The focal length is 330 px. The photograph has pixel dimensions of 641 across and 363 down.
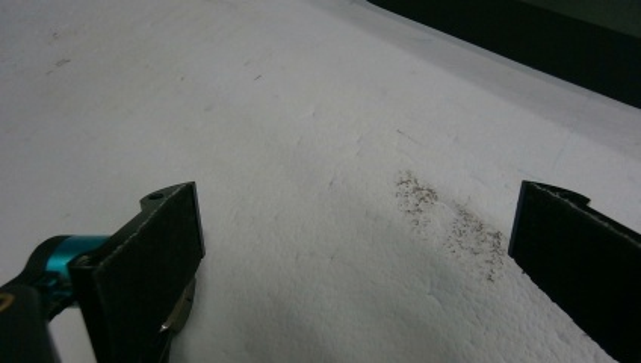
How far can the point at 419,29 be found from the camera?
197 mm

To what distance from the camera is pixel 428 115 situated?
0.16m

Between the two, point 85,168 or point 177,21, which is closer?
point 85,168

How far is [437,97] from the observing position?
0.550ft

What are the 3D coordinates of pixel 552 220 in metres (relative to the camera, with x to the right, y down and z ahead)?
(0.056, 0.009, 0.079)

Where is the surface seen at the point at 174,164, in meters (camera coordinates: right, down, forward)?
(-0.069, -0.008, 0.156)

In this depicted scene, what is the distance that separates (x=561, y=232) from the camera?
7.7 centimetres

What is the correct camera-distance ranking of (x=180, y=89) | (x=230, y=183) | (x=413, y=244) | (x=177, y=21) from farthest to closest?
(x=177, y=21)
(x=180, y=89)
(x=230, y=183)
(x=413, y=244)

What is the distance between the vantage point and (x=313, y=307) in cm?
11.9

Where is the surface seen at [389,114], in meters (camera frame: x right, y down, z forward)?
(0.034, -0.033, 0.164)

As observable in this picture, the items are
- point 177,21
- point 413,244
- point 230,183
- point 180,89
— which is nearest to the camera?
point 413,244

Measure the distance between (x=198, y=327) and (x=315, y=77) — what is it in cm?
13.3

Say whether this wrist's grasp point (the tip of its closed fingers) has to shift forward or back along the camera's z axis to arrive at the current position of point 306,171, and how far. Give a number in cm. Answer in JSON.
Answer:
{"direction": "forward", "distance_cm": 3.7}

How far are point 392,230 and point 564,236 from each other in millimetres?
63

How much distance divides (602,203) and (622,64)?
0.223 feet

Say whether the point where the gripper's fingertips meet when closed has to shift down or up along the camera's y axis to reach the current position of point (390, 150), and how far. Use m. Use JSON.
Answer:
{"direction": "up", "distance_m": 0.021}

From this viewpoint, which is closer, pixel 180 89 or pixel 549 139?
pixel 549 139

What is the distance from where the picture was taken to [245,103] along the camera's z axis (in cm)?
17.4

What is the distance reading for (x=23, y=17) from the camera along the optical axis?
0.23 meters

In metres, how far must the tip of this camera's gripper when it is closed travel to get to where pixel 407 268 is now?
0.04

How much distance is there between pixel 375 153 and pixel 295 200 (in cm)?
4.3

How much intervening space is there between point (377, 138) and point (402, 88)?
3.6 centimetres

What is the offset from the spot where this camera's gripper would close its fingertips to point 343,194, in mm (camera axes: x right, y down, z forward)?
(1, -1, 30)

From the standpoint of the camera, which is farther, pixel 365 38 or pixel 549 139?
pixel 365 38

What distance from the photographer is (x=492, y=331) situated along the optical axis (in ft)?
0.36

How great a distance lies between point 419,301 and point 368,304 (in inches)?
0.72

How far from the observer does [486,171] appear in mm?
143
